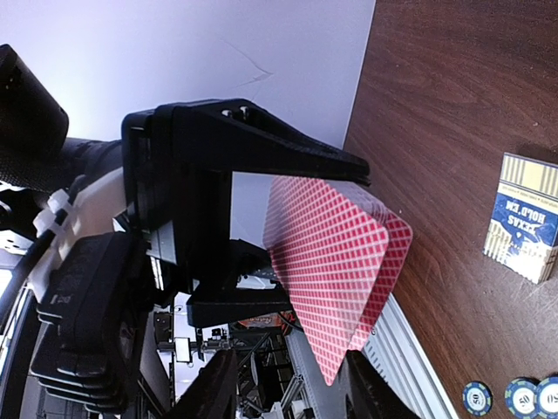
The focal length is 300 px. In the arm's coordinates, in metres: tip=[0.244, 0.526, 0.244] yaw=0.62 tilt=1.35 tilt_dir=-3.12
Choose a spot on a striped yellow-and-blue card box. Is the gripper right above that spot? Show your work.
Striped yellow-and-blue card box: at (521, 240)
Going straight down, the gripper lands at: (340, 358)
Offset right in the picture ≈ -0.033 m (as if seen from straight overhead; perspective puts the point's pixel right of the landing spot)
Offset up in the picture ≈ 0.040 m
Picture right, in the arm's axes = (cos(yaw), sin(yaw)) = (cos(0.62), sin(0.62)) = (0.814, 0.581)
Picture up, in the arm's axes = (-sin(yaw), cos(yaw)) = (-0.581, 0.814)
Move = offset right × picture right + offset up × picture up = -0.033 × (0.814, 0.581) + 0.040 × (-0.581, 0.814) = (-0.050, 0.013) m
Goal = tip + move = (0.244, 0.526) + (-0.050, 0.013) = (0.194, 0.539) m
Distance to move = √((-0.050)² + 0.013²) = 0.052 m
Lined up (within 0.02 m)? 0.052 ≥ 0.02, so no
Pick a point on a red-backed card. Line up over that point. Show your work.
Red-backed card: at (337, 246)
Going straight down, the gripper lands at: (340, 358)
Offset right in the picture ≈ 0.002 m
Offset up in the picture ≈ 0.042 m
Picture right, in the arm's axes = (cos(yaw), sin(yaw)) = (cos(0.62), sin(0.62)) = (0.814, 0.581)
Picture up, in the arm's axes = (-sin(yaw), cos(yaw)) = (-0.581, 0.814)
Move = offset right × picture right + offset up × picture up = 0.002 × (0.814, 0.581) + 0.042 × (-0.581, 0.814) = (-0.023, 0.035) m
Goal = tip + move = (0.244, 0.526) + (-0.023, 0.035) = (0.221, 0.561) m
Distance to move = √((-0.023)² + 0.035²) = 0.042 m
Already lined up (within 0.02 m)? 0.042 ≥ 0.02, so no
